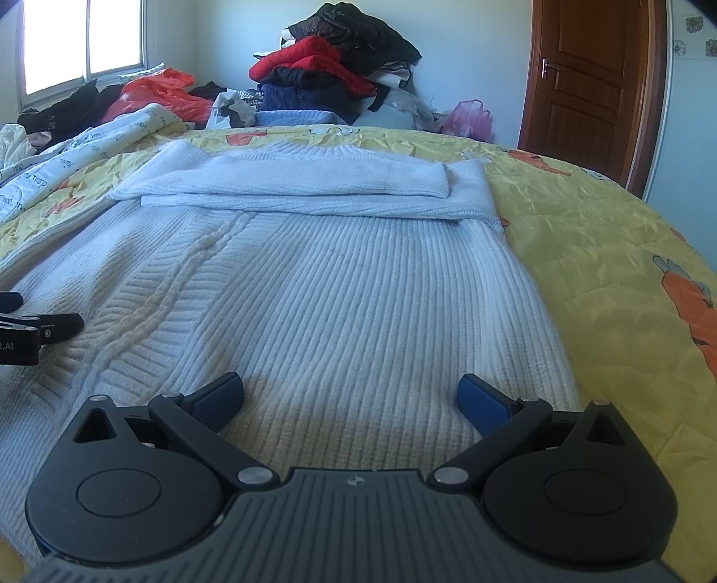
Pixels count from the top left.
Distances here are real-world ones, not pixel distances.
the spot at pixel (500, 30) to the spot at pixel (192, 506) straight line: 247.9 centimetres
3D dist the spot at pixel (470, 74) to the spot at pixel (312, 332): 230.1 centimetres
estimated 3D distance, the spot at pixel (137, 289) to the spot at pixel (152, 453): 17.6 centimetres
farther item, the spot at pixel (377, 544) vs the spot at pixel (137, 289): The spot at pixel (137, 289)
